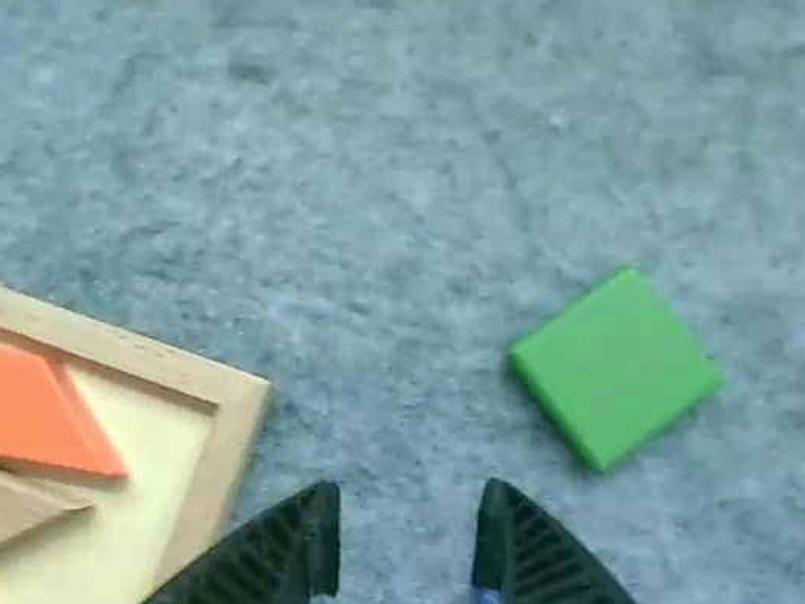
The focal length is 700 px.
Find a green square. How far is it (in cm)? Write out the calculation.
Pixel: (612, 367)
Opposite edges: (549, 415), (677, 319)
Size in pixels = √((677 - 549)² + (415 - 319)²) = 160 px
Actual size ≈ 3.6 cm
Distance from the camera = focal length × actual size / size in pixels = 700 × 3.6 / 160 = 15.8 cm
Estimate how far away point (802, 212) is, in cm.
16.9
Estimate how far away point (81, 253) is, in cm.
18.1
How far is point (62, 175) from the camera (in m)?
0.183
